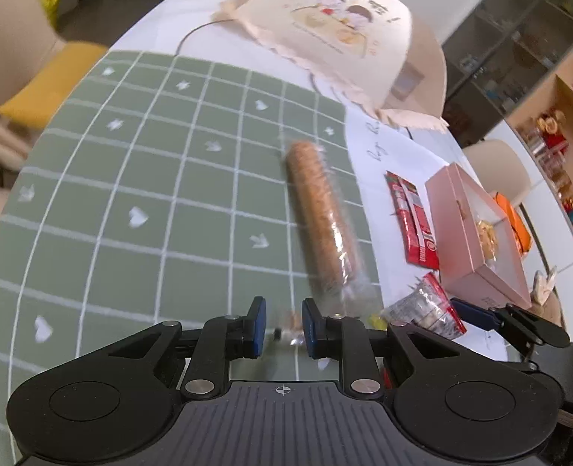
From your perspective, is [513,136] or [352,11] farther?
[513,136]

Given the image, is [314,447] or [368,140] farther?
[368,140]

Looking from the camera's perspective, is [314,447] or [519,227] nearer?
[314,447]

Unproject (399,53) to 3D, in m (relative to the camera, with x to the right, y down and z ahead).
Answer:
(0.224, -0.355, 0.439)

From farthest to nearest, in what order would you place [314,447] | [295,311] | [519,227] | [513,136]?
[513,136]
[519,227]
[295,311]
[314,447]

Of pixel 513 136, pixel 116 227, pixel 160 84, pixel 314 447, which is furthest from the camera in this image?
pixel 513 136

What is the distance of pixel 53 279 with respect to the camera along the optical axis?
13.6 cm

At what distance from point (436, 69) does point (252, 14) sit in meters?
0.520

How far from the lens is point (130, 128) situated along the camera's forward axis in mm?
220

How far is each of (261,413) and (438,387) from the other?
0.143 ft

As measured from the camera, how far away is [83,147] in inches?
7.40

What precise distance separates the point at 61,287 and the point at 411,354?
0.636ft

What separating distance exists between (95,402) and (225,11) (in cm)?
61.5

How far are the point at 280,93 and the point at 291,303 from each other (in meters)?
0.271

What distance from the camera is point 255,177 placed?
0.258 metres

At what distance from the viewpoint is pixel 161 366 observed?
6.7 centimetres

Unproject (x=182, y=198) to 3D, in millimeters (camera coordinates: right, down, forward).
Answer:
(-83, -28, 212)

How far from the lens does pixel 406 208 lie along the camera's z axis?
33.9cm

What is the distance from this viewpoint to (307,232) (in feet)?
0.835

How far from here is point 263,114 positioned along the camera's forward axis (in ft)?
1.033

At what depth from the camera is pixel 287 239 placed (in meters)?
0.239

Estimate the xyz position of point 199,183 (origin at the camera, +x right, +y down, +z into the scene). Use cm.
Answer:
(-7.3, -4.2, 22.7)
